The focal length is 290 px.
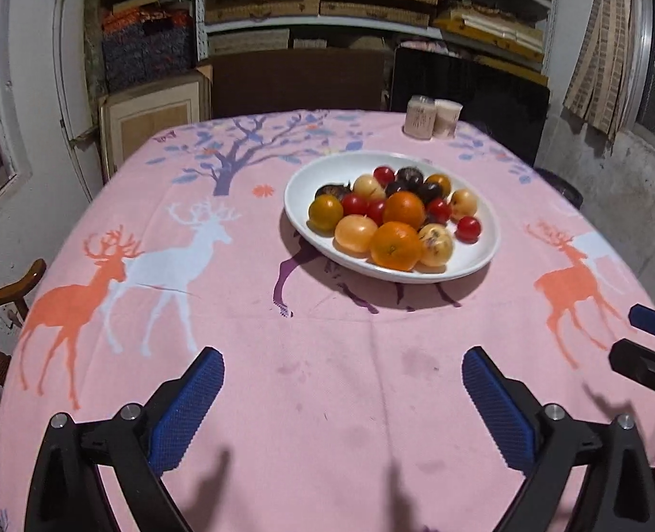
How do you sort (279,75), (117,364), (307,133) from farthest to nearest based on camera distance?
1. (279,75)
2. (307,133)
3. (117,364)

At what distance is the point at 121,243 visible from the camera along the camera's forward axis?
0.995 ft

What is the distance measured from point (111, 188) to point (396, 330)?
19.95 inches

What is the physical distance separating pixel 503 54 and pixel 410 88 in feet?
2.185

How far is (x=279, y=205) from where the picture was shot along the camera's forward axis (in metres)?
0.370

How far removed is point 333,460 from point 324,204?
0.772 ft

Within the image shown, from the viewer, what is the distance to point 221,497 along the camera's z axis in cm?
13.7

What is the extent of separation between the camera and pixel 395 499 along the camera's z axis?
14.1cm

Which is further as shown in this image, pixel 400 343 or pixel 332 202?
pixel 332 202

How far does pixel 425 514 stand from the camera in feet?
0.428

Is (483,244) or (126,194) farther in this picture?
(126,194)

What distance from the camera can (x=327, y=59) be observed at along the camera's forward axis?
1.140 m

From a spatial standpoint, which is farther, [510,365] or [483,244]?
[483,244]

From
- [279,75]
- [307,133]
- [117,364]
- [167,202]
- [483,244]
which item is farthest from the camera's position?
[279,75]

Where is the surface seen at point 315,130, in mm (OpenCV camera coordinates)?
(-27, -289, 582)

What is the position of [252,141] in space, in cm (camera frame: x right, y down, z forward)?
(-15.1, -24.7, 53.5)

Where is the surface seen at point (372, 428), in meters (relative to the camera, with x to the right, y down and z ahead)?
(0.030, 0.114, 0.181)

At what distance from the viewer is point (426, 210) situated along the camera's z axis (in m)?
0.340

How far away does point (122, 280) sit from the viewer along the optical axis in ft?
0.860

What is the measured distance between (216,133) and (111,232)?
0.362 m

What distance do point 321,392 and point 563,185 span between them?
5.716 feet

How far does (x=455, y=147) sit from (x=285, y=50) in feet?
3.384

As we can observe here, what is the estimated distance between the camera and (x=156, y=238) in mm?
314
